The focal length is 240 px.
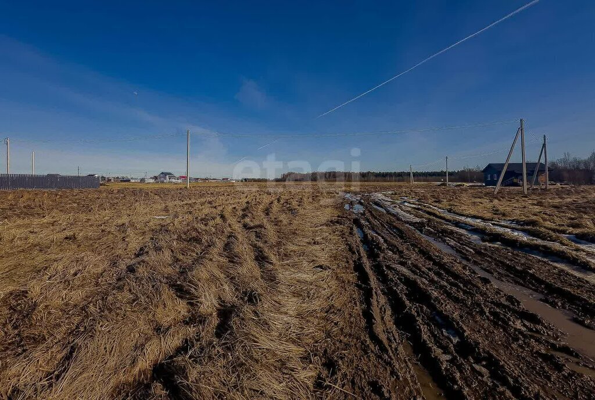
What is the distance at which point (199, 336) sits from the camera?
2.78 m

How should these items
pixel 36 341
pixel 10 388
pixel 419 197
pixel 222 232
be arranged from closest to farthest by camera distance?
pixel 10 388 < pixel 36 341 < pixel 222 232 < pixel 419 197

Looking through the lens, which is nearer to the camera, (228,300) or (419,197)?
(228,300)

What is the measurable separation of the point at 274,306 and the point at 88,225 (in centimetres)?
956

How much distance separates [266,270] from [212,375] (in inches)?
106

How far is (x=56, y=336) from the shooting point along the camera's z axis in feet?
8.96

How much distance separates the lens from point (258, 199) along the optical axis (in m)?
20.8

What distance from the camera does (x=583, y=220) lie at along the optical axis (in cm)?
938

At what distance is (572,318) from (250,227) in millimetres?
7833

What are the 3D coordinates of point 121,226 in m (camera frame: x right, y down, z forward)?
(-6.51, 0.98, 9.00)

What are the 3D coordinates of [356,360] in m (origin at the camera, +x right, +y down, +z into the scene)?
(0.62, 1.69, 2.55)

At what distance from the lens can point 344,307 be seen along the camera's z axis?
3.68 m

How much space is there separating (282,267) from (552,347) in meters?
3.95

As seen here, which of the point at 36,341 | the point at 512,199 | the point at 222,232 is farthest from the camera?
the point at 512,199

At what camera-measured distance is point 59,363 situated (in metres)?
2.37

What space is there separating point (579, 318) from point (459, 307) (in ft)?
4.96

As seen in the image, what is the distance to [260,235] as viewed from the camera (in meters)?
7.57

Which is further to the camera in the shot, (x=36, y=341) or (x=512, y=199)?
(x=512, y=199)

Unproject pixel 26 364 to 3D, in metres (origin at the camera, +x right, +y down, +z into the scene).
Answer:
(-2.58, 1.56, 2.31)

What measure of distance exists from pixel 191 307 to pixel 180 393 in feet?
4.96

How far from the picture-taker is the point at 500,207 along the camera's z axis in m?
14.5

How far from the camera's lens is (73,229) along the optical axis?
8.53m

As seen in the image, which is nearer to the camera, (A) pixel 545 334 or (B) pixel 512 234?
(A) pixel 545 334
